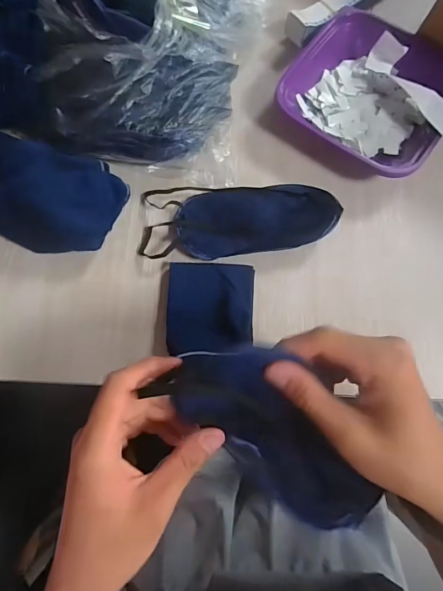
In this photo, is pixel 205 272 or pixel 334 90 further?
pixel 334 90

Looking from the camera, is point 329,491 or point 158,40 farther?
point 158,40

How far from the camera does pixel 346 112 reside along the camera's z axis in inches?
17.25

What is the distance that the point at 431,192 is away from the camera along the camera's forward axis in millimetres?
429

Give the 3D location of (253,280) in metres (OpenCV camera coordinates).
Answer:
(0.034, -0.018, 0.403)

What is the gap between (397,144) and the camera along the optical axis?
42.7 cm

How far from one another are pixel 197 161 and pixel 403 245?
254 mm

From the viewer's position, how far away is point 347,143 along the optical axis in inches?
16.80

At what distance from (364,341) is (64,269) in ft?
1.057

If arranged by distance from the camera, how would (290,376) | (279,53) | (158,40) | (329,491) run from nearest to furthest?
(290,376) < (329,491) < (158,40) < (279,53)

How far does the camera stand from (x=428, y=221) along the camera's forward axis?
0.425 meters

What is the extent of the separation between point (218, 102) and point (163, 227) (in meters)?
0.151

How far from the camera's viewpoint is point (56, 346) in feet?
1.267

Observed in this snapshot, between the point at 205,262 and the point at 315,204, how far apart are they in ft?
0.443

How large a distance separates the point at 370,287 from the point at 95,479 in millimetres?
316

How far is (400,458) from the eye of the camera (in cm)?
22.0

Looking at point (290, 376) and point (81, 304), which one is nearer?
point (290, 376)

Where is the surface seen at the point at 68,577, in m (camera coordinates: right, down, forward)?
(-0.087, 0.158, 0.226)

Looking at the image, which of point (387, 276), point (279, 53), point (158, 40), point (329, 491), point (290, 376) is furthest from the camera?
point (279, 53)

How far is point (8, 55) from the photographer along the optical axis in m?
0.360

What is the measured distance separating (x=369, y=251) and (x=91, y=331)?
0.313m

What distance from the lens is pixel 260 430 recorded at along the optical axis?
0.277 m

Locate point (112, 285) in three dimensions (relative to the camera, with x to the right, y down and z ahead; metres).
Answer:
(-0.119, -0.013, 0.406)
